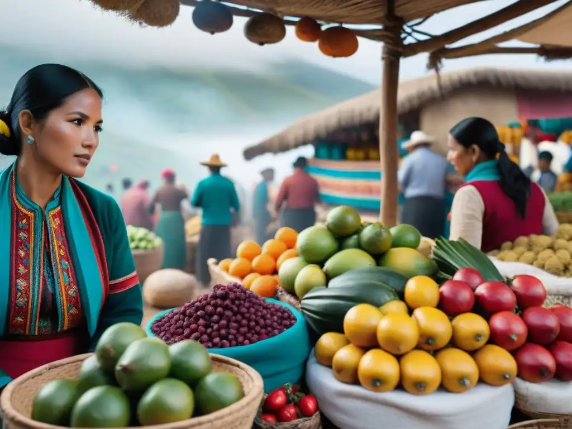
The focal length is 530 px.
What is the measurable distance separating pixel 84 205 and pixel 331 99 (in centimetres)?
1727

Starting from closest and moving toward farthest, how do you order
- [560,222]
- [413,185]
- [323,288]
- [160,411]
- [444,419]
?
[160,411], [444,419], [323,288], [560,222], [413,185]

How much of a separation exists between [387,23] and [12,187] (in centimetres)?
221

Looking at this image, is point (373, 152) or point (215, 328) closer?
point (215, 328)

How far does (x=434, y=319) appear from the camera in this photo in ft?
5.06

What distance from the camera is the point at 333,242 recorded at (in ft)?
7.14

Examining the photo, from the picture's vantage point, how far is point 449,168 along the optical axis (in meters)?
5.75

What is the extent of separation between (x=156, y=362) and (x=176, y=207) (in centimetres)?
578

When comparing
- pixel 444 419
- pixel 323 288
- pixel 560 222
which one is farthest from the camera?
pixel 560 222

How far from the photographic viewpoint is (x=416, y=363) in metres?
1.47

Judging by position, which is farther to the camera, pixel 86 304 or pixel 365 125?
pixel 365 125

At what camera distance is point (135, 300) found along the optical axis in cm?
173

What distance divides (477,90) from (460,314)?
647cm

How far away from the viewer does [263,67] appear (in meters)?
16.8

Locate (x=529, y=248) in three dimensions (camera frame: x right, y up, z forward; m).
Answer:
(1.18, -0.16, 2.56)

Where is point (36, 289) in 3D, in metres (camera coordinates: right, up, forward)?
(-0.70, -0.21, 1.49)

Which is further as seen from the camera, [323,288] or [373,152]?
[373,152]

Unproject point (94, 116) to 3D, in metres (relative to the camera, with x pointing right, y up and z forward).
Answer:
(-0.55, 0.28, 1.53)

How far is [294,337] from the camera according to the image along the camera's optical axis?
162 cm

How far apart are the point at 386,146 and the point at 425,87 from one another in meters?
4.15

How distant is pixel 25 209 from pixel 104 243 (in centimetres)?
25

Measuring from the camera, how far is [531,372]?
1.57 metres

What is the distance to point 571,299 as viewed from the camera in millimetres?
2256
